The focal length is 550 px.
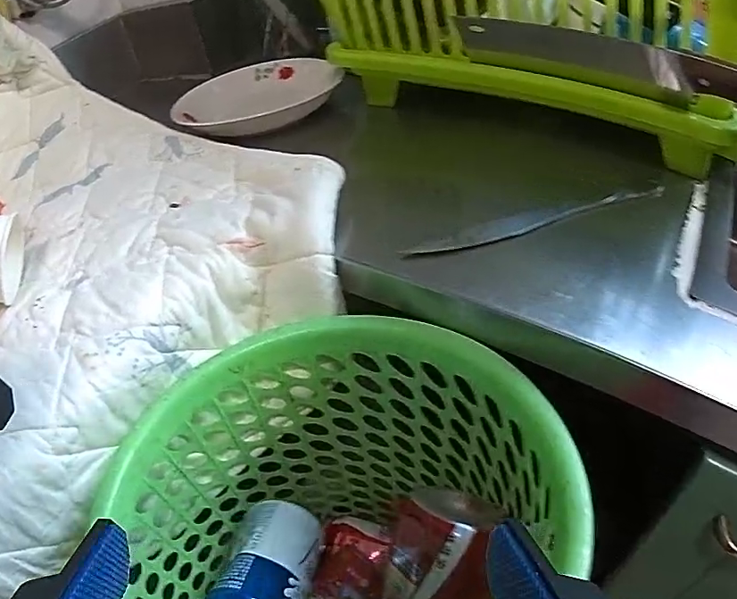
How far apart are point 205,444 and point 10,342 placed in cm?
16.1

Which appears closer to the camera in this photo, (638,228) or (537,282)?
(537,282)

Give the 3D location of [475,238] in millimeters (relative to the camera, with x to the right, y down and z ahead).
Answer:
(70, -40, 354)

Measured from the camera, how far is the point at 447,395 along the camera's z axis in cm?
34.7

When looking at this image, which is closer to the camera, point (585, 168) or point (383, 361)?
point (383, 361)

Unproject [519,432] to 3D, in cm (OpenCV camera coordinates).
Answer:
(9.0, 7.5, 30.7)

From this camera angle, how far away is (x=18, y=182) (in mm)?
512

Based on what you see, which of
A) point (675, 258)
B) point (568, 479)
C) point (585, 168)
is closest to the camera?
point (568, 479)

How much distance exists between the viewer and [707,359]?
0.26m

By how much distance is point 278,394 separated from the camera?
369 mm

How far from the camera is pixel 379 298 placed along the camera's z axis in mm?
357

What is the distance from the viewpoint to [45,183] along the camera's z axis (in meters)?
0.50

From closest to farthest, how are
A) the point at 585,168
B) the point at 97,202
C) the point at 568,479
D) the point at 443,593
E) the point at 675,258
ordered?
the point at 568,479
the point at 443,593
the point at 675,258
the point at 585,168
the point at 97,202

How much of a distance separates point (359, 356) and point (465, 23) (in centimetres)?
27.3

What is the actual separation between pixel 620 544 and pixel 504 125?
37.2cm

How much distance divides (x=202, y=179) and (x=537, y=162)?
27.5cm

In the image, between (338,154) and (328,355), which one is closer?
(328,355)

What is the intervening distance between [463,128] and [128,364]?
344 millimetres

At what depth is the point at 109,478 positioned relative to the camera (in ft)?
0.92

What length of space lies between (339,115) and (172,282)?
0.885ft

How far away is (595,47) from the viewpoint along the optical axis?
0.35 m

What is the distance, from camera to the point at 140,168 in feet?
1.57

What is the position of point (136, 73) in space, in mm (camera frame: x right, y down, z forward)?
(-356, -377, 778)
